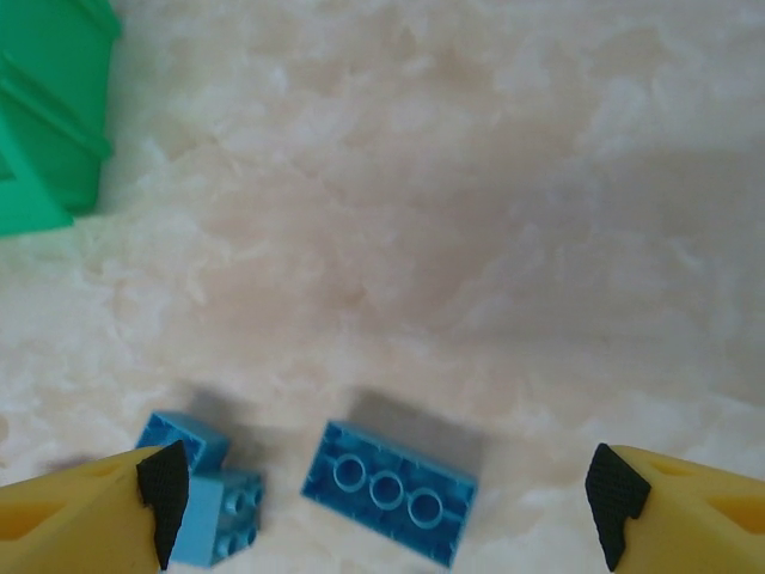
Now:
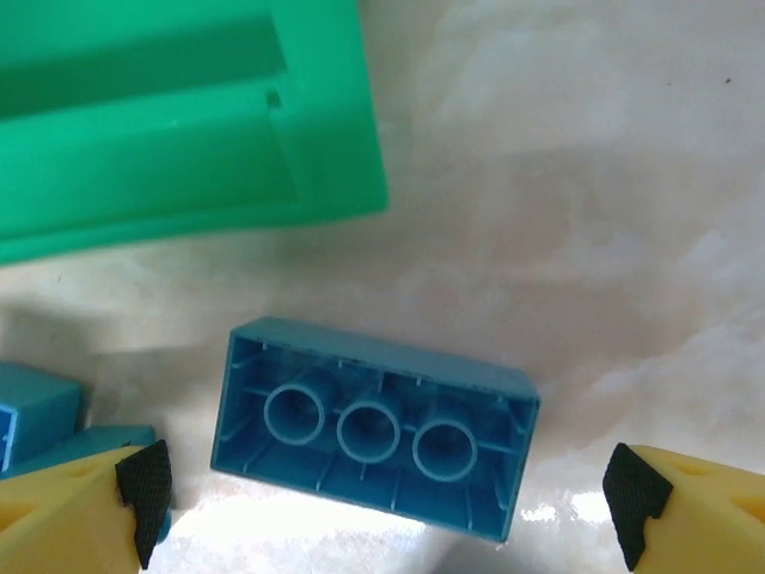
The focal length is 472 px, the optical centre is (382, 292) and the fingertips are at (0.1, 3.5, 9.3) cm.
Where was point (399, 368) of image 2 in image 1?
[409, 457]
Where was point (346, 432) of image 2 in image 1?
[375, 489]
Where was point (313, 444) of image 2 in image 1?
[355, 497]
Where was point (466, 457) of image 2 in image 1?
[437, 517]
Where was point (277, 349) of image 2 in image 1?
[348, 436]
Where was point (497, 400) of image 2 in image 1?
[456, 484]
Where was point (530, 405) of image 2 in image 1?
[472, 491]
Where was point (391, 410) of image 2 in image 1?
[401, 481]
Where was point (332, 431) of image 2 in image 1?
[368, 487]
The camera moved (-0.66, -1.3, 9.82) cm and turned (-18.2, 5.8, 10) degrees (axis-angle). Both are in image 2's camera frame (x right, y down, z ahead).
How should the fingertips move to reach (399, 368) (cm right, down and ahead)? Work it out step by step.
In image 1: (409, 457)
Lens distortion: small
Without the rotation = (409, 457) rotated by (18.2, -5.8, -10) degrees = (375, 299)
Shift in y = 299 - 368 = -69 px
Pixels from centre = 299 - 292 = 7 px
Depth = (focal length * move down - pixels from centre * move ahead) / shift = (472 * (-1.3) - 7 * 9.82) / (-69) = (-613.6 - 68.74) / (-69) = -682.34 / (-69) = 9.9 cm
Right of the camera = (x - centre x) * depth / focal length = (399 - 382) * 9.9 / 472 = 0.4 cm
Down from the camera = (y - centre y) * depth / focal length = (368 - 292) * 9.9 / 472 = 1.6 cm
Offset = (right, down, depth) - fingertips = (0.4, 1.6, 9.9) - (0.1, 3.5, 9.3) = (0.3, -1.9, 0.6) cm
Between the fingers? maybe
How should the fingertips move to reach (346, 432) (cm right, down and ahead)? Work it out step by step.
In image 1: (375, 489)
Lens distortion: small
Without the rotation = (375, 489) rotated by (18.2, -5.8, -10) degrees = (349, 332)
Shift in y = 332 - 432 = -100 px
Pixels from centre = 332 - 292 = 40 px
Depth = (focal length * move down - pixels from centre * move ahead) / shift = (472 * (-1.3) - 40 * 9.82) / (-100) = (-613.6 - 392.8) / (-100) = -1006.4 / (-100) = 10.1 cm
Right of the camera = (x - centre x) * depth / focal length = (346 - 382) * 10.1 / 472 = -0.8 cm
Down from the camera = (y - centre y) * depth / focal length = (432 - 292) * 10.1 / 472 = 3.0 cm
Offset = (right, down, depth) - fingertips = (-0.8, 3.0, 10.1) - (0.1, 3.5, 9.3) = (-0.9, -0.5, 0.8) cm
Between the fingers? maybe
